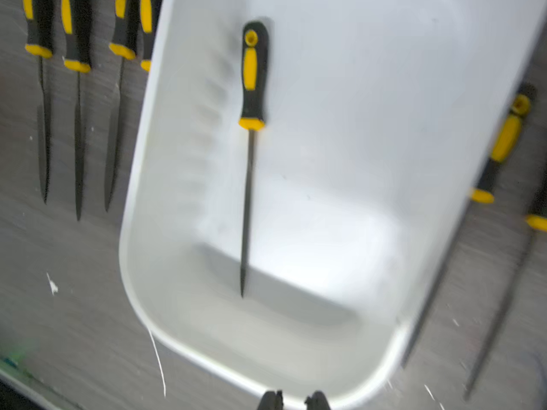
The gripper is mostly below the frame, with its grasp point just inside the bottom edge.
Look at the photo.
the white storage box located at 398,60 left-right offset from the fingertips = 57 mm to the right.
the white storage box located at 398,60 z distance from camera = 170 mm.
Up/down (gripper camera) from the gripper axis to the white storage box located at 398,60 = Up.
